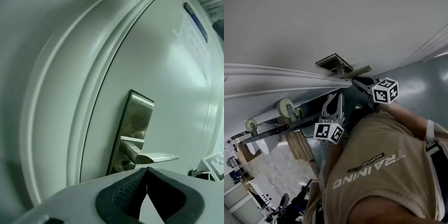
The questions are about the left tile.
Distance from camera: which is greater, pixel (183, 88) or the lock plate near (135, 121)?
pixel (183, 88)
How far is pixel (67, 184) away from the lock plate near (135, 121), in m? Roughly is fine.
0.20 m
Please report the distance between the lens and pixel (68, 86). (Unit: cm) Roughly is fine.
14 cm
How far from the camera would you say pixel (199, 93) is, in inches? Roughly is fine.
11 in
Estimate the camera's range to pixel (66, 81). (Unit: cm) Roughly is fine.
14 cm
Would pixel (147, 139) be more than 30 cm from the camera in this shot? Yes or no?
no
